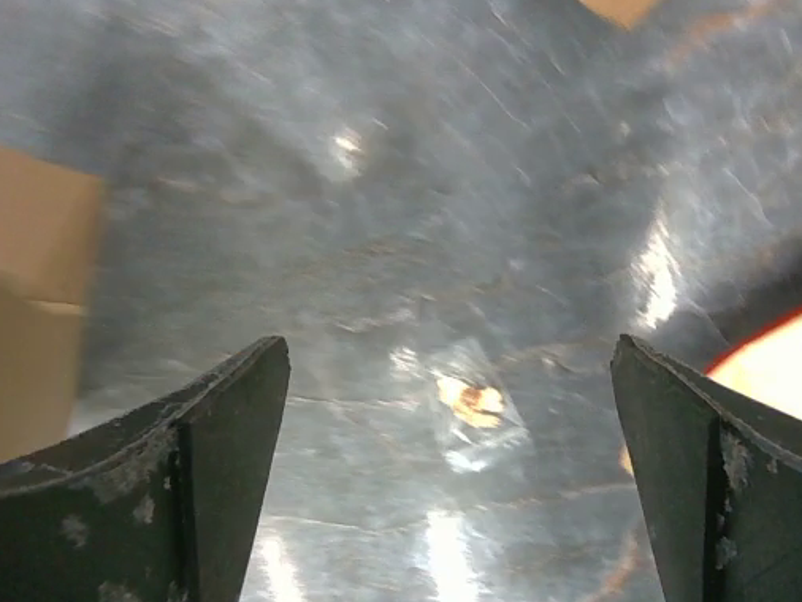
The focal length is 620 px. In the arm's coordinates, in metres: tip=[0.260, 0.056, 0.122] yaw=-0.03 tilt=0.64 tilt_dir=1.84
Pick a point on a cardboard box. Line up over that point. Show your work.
Cardboard box: pixel (24, 213)
Spot straight below the gripper: (505, 247)
Gap right in the image ~ -0.137 m
Gap up in the image ~ 0.026 m
Image right, in the arm's axes = (cos(yaw), sin(yaw)) = (cos(-0.03), sin(-0.03)) = (1.000, -0.030)
Image up, in the arm's axes = (-sin(yaw), cos(yaw)) = (0.030, 1.000)
Move = gap right * image right + gap up * image up = -0.137 * (1.000, -0.030) + 0.026 * (0.030, 1.000) = (-0.136, 0.030) m
Target = tip + move = (0.260, 0.056) + (-0.136, 0.030) = (0.124, 0.086) m
Length of the move = sqrt((-0.136)**2 + 0.030**2) = 0.139 m
Already lined up (within 0.02 m)? 0.139 >= 0.02, so no
